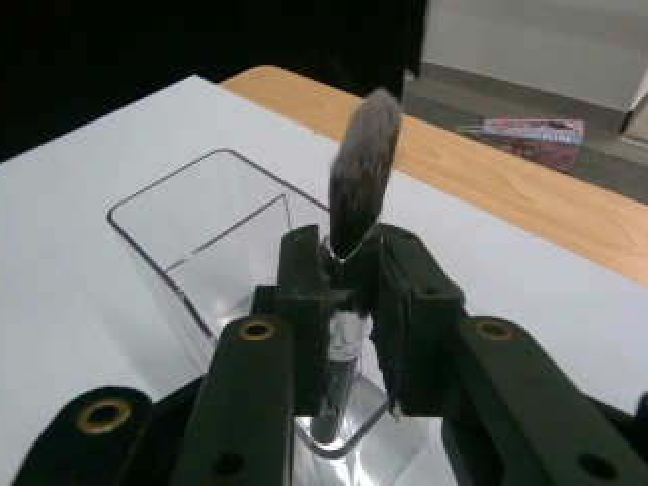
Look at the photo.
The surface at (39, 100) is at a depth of 0.99 meters.
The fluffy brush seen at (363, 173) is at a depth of 0.08 meters.
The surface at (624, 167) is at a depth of 1.33 meters.
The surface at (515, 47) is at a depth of 1.51 meters.
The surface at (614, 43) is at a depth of 1.30 meters.
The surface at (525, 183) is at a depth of 0.35 meters.
